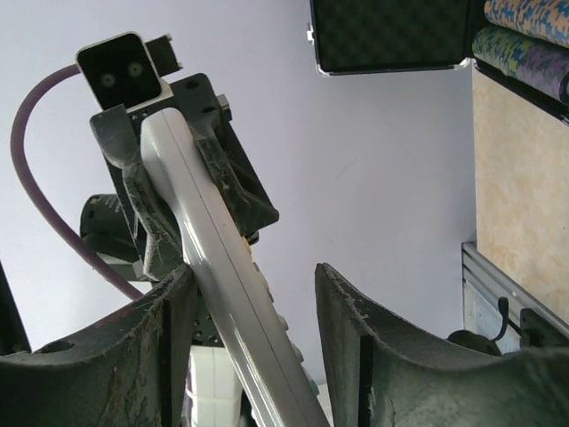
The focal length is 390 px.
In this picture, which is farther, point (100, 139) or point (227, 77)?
point (227, 77)

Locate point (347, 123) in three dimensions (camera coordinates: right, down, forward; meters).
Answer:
(0.106, -0.154, 0.664)

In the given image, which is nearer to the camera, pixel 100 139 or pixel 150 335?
pixel 150 335

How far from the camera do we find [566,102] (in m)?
0.336

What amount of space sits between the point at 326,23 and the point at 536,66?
28.4 centimetres

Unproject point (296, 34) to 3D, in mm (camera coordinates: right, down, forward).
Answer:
(19, -292, 627)

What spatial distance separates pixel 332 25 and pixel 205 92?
402 mm

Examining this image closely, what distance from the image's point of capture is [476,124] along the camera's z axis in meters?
0.599

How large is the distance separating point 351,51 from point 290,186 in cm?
24.8

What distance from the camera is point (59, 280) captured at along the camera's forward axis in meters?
0.770

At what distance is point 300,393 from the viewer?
0.117m

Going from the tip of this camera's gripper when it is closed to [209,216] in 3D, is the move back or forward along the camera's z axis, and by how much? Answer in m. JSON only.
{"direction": "back", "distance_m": 0.022}

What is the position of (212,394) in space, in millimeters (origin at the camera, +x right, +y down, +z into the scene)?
(-77, 191, 399)

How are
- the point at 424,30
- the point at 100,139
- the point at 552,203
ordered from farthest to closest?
the point at 424,30 → the point at 552,203 → the point at 100,139

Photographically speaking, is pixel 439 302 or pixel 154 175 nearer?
pixel 154 175

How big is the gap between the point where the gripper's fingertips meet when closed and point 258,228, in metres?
0.043

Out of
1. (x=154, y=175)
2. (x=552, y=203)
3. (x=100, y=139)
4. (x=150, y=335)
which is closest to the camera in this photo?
(x=150, y=335)

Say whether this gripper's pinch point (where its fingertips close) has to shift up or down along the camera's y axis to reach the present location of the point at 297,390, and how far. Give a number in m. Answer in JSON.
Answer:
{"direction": "down", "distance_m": 0.032}

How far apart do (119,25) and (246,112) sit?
0.839 ft

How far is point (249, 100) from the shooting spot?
2.158ft

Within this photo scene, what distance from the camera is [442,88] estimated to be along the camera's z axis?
64.2 centimetres

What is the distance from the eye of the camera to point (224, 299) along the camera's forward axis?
12.2 centimetres

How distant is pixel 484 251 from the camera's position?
639 millimetres

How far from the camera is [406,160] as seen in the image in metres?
0.680

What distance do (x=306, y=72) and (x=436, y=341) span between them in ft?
2.040

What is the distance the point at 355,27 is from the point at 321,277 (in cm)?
50.2

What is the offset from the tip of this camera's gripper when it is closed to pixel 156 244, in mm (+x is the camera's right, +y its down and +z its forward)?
(-40, -9, 0)
